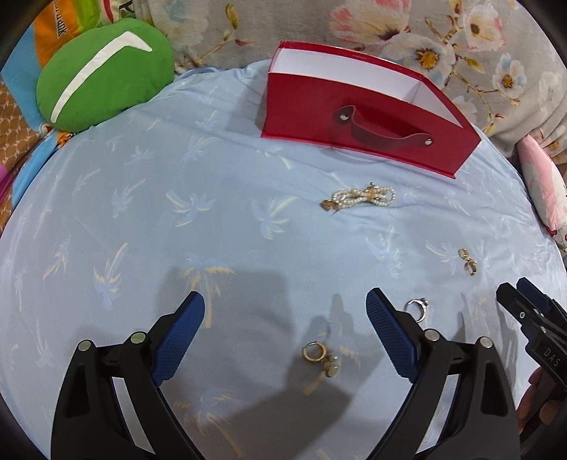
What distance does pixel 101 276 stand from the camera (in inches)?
5.18

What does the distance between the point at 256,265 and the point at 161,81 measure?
1.652ft

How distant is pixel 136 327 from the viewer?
0.12 metres

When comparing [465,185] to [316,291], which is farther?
[465,185]

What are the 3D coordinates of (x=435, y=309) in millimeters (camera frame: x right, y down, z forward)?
(132, 69, 147)

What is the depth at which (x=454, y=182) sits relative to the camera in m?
0.27

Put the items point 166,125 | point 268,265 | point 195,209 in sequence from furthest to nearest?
point 166,125, point 195,209, point 268,265

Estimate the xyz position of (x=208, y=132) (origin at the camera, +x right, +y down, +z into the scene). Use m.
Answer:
(-0.100, -0.130, 0.259)

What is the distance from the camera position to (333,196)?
208mm

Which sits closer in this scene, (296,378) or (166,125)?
(296,378)

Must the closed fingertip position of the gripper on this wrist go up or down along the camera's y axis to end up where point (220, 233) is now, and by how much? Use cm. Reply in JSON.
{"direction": "up", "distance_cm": 3.1}

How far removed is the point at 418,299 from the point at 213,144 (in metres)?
0.27

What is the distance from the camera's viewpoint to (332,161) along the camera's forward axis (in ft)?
0.80

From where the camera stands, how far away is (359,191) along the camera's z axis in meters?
0.20

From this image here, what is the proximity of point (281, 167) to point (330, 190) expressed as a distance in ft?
0.19

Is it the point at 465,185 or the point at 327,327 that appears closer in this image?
the point at 327,327

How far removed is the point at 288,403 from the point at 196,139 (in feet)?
0.95

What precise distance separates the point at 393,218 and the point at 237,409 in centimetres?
21.2

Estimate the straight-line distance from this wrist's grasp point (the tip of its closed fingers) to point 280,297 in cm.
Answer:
1.9

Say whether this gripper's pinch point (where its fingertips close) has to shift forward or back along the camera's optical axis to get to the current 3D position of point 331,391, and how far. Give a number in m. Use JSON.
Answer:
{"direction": "back", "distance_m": 0.022}

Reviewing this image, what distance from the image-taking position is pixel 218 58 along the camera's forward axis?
0.40 m

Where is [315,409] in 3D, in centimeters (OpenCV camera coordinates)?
(2.0, 11.3, 10.1)

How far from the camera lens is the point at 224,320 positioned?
0.13 m

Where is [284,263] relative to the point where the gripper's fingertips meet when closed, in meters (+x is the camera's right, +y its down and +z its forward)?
(0.001, -0.009, 0.031)

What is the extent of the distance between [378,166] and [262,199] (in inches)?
6.39

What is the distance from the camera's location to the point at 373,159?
261 mm

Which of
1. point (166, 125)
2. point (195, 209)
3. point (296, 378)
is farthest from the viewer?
point (166, 125)
